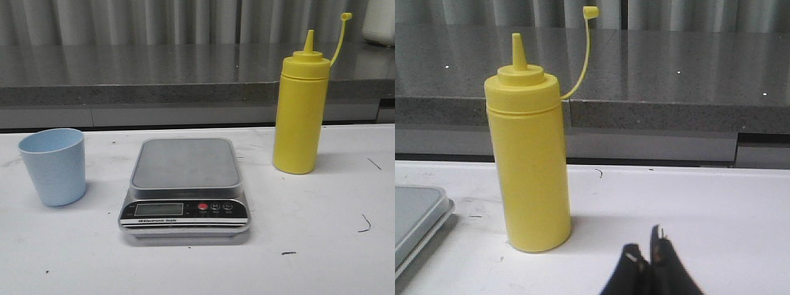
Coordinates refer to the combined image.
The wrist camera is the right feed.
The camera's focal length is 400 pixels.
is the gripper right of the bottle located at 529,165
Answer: yes
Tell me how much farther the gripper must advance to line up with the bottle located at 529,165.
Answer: I'd say 8.8 inches.
